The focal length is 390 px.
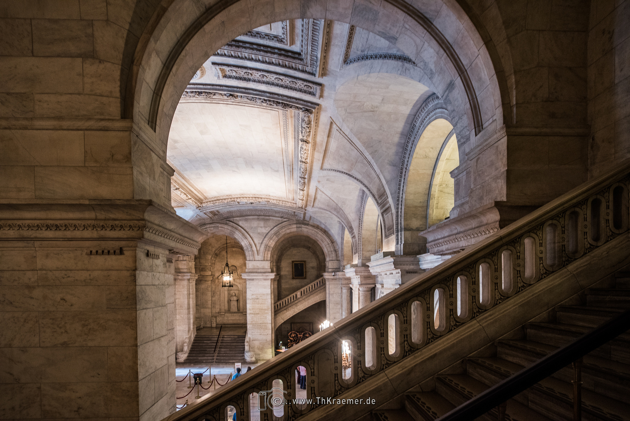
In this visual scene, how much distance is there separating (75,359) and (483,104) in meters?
4.26

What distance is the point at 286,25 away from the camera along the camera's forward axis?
550 centimetres

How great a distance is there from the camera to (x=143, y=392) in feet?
10.4

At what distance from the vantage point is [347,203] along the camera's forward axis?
42.1 ft

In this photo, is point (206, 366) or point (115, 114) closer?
point (115, 114)

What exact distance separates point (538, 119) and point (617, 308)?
1.78m

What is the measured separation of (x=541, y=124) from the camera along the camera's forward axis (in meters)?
3.57

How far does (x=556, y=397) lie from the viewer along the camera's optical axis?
215 cm

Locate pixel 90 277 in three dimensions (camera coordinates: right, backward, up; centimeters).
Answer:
(-179, -314, -54)

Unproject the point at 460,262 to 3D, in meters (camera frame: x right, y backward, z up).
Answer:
(1.04, -2.82, -0.37)

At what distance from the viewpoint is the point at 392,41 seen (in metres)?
4.47

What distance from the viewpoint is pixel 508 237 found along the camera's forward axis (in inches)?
113

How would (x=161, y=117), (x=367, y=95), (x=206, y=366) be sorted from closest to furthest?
(x=161, y=117) → (x=367, y=95) → (x=206, y=366)

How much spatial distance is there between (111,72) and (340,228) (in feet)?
48.1

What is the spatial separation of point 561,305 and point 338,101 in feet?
16.8

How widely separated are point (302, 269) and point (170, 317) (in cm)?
1735

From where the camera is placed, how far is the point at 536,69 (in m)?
3.60

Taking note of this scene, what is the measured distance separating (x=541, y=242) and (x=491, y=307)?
0.62 meters

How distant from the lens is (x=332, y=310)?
1789 centimetres

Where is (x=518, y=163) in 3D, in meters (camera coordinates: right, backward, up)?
(1.82, -3.53, 0.42)

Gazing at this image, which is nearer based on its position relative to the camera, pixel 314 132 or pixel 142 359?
pixel 142 359

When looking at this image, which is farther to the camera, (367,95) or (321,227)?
(321,227)

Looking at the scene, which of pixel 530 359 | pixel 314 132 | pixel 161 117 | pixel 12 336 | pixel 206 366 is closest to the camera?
pixel 530 359
